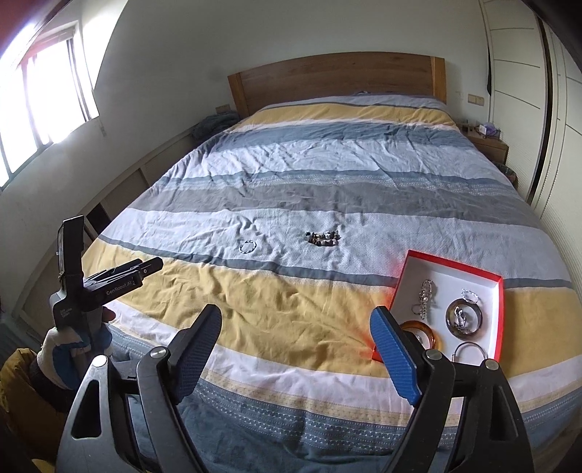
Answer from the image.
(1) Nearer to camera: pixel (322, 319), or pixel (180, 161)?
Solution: pixel (322, 319)
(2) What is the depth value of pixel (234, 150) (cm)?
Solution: 111.0
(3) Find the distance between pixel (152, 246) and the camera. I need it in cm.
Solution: 58.9
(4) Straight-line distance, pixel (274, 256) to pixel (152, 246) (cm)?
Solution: 41.5
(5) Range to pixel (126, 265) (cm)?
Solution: 27.0
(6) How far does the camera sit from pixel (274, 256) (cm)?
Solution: 47.5
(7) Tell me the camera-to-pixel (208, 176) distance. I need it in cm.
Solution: 89.7
